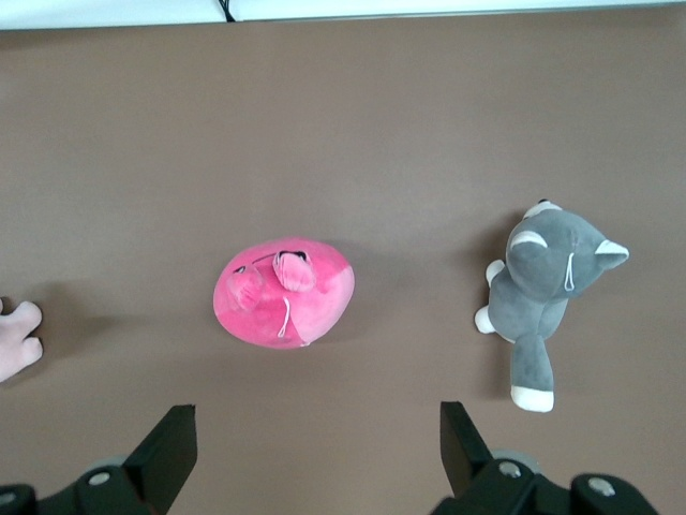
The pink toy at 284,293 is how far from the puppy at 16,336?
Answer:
42.8 cm
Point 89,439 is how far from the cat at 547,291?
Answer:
70.6 cm
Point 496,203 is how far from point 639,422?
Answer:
40.7 cm
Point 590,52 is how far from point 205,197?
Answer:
62.9 cm
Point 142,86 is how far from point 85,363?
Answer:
43.7 cm
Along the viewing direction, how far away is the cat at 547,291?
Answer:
50.7 cm
